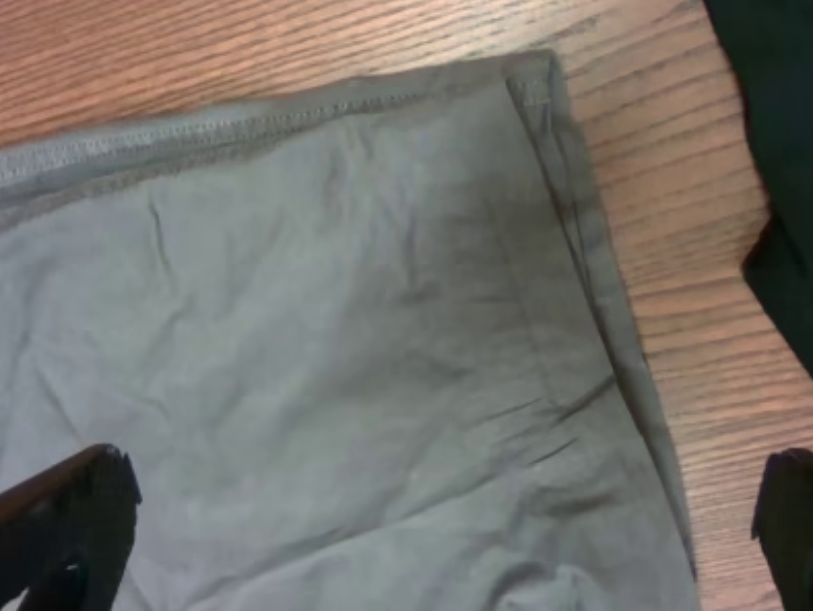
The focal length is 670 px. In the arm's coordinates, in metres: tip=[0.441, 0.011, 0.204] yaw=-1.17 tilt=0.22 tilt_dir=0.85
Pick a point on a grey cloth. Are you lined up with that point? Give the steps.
Grey cloth: at (279, 292)
Going straight down, the gripper lands at: (493, 207)
Error right in the picture: about -0.101 m
Error up in the picture: about -0.044 m
Picture right, in the arm's axes = (cos(yaw), sin(yaw)) = (cos(-1.17), sin(-1.17)) = (0.390, -0.921)
Picture up, in the arm's axes = (-sin(yaw), cos(yaw)) = (0.921, 0.390)
Move = error right * picture right + error up * picture up = -0.101 * (0.390, -0.921) + (-0.044) * (0.921, 0.390) = (-0.080, 0.076) m
Target = tip + move = (0.441, 0.011) + (-0.080, 0.076) = (0.361, 0.087) m
Length of the move = sqrt((-0.080)^2 + 0.076^2) = 0.110 m
Lined up (within 0.02 m)? 0.110 >= 0.02, so no
